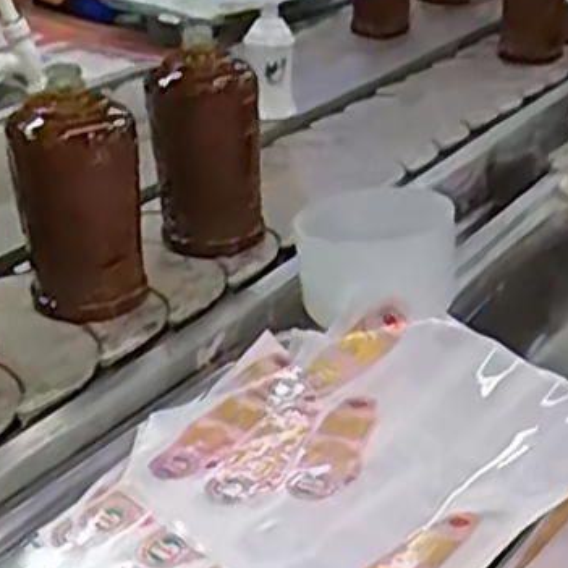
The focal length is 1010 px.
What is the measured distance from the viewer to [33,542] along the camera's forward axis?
577mm

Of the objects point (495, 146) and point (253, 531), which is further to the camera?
point (495, 146)

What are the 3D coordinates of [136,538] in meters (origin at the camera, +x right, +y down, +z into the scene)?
(-0.086, 0.148, 0.579)

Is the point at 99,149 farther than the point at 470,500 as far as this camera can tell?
Yes

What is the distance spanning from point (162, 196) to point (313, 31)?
35.39 inches

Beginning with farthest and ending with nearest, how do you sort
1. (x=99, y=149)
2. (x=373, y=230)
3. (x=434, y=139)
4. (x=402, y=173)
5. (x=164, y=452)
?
(x=434, y=139)
(x=402, y=173)
(x=373, y=230)
(x=99, y=149)
(x=164, y=452)

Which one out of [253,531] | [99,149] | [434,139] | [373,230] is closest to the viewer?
[253,531]

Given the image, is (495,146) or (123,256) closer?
(123,256)

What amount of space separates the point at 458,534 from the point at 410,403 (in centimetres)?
14.8

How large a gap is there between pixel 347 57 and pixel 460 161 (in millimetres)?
627

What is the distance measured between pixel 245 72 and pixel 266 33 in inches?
13.35

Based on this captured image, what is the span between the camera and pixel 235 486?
62.5 centimetres

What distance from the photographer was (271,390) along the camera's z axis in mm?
738

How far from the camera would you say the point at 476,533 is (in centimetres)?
55.2

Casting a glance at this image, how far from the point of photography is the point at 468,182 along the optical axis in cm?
115.9

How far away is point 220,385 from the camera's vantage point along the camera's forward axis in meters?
0.732

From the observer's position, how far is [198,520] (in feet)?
1.930

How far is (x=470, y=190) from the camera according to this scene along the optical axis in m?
1.170

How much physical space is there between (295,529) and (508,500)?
12.4cm

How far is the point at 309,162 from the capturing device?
1.261 meters

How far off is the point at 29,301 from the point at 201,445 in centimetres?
22.7

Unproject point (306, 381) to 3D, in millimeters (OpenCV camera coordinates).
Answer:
(17, 72, 745)

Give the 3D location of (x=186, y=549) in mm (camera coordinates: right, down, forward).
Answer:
(-55, 150, 564)
